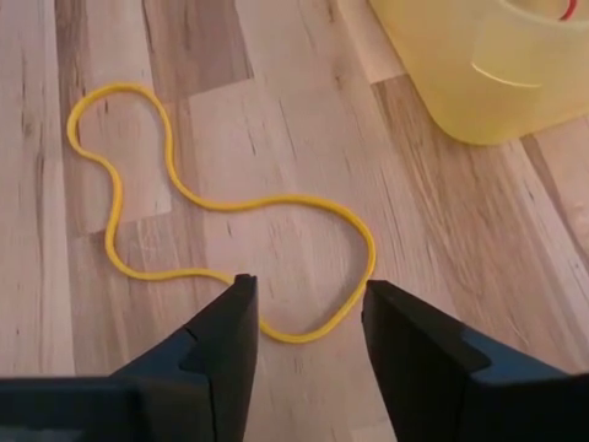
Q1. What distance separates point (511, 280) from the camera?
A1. 0.133 metres

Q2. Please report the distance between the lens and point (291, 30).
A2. 0.175 metres

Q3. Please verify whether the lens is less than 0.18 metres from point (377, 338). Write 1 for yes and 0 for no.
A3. 1

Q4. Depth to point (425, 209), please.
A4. 0.143 metres

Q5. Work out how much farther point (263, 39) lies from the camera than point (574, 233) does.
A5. 0.038 metres

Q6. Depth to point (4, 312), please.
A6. 0.144 metres

